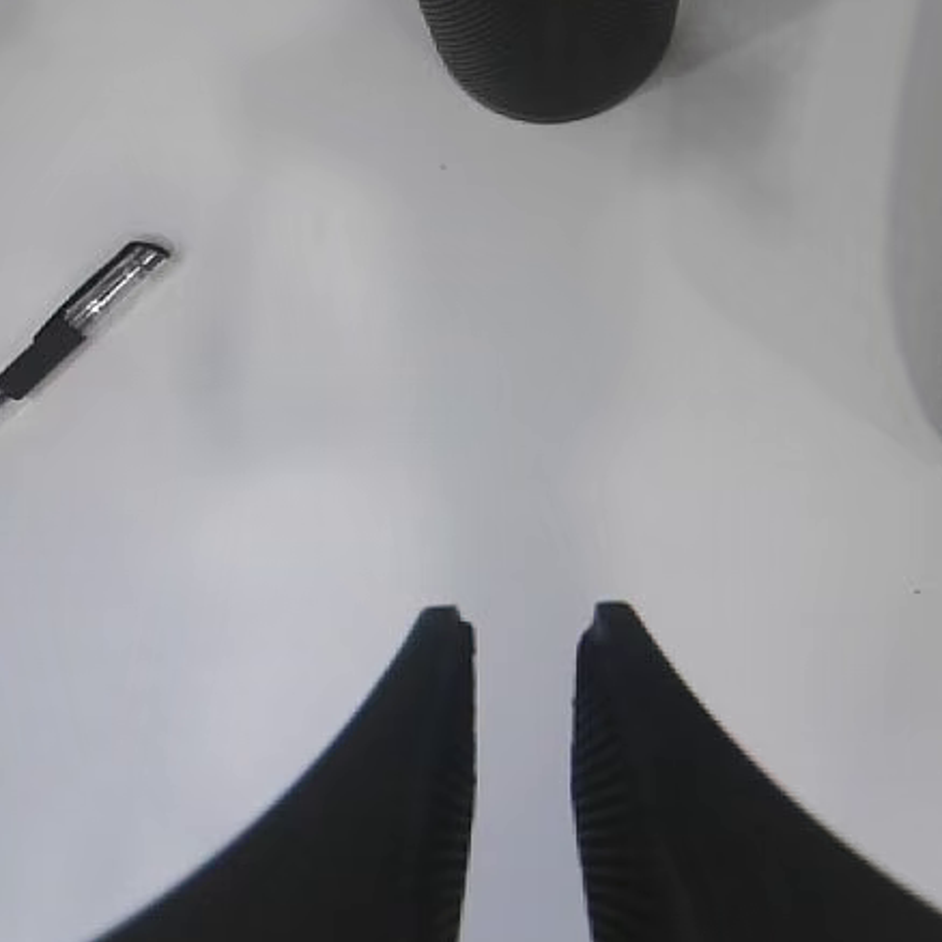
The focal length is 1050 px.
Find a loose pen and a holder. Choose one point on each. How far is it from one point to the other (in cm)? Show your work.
Loose pen: at (46, 353), depth ≈ 34.1 cm
Holder: at (547, 37), depth ≈ 26.6 cm
Gap across the image ≈ 17.6 cm
Depth gap = 34.1 − 26.6 = 7.5 cm
Total distance = √(gap across the image² + depth gap²) = √(17.6² + 7.5²) = 19.1 cm
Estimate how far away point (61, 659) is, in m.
0.34
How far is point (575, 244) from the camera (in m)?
0.33
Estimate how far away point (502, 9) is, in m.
0.25
